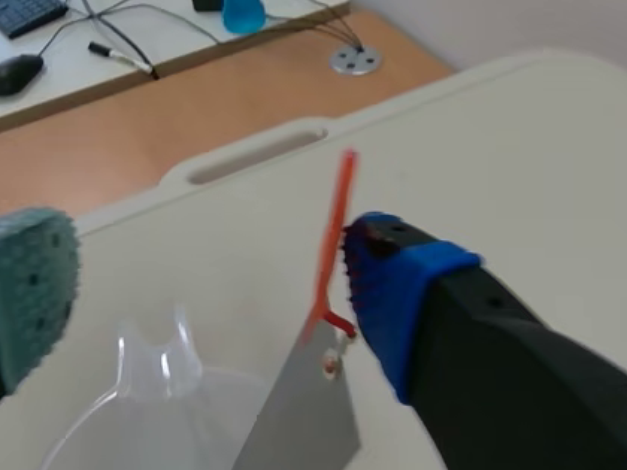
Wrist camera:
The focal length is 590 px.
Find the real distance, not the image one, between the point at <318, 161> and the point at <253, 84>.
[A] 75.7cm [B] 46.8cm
B
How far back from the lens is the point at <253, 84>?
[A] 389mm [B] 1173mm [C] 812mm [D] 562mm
C
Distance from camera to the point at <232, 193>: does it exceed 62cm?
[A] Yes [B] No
B
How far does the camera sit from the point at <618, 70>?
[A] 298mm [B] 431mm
B
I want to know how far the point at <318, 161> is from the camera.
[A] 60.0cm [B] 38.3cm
B
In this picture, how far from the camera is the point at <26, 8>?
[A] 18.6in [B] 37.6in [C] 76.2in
B
